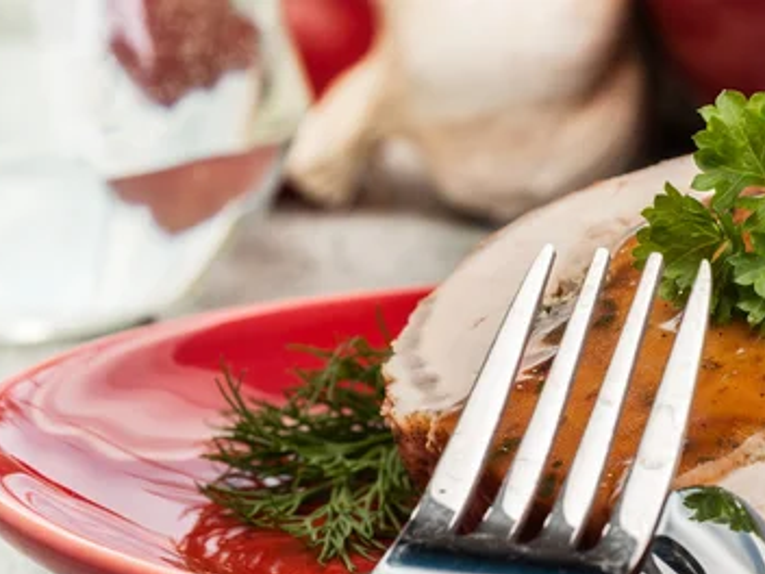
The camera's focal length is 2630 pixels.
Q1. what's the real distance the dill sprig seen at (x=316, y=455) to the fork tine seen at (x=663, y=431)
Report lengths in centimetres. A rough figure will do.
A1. 11 cm

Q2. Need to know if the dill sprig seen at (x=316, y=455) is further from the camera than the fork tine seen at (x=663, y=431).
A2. Yep

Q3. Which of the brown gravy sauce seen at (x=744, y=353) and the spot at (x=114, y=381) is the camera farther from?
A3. The spot at (x=114, y=381)

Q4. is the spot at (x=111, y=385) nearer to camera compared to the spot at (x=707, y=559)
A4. Nope

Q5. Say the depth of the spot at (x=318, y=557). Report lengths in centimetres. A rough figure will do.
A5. 40 cm

